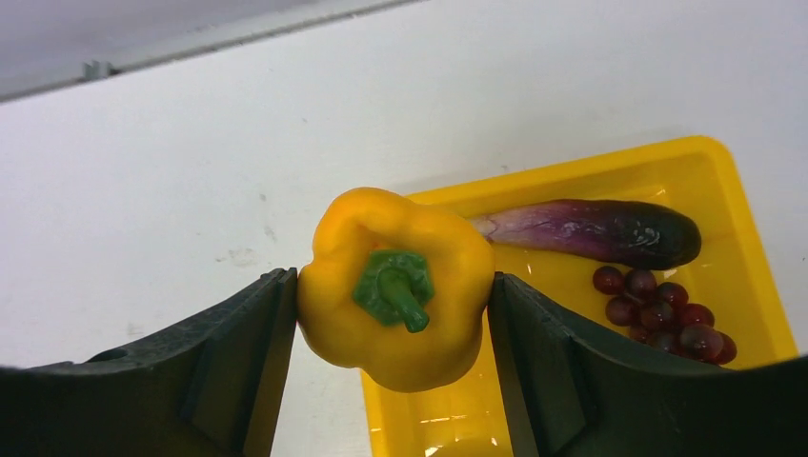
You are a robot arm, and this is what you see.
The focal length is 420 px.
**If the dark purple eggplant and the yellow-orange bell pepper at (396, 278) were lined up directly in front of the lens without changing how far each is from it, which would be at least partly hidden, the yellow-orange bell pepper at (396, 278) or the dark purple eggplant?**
the dark purple eggplant

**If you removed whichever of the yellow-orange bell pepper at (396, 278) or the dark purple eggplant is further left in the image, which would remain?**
the dark purple eggplant

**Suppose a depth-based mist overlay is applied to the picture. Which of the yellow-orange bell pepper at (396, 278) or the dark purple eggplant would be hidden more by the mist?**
the dark purple eggplant

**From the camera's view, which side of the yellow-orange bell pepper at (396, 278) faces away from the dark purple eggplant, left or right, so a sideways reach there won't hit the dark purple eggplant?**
left

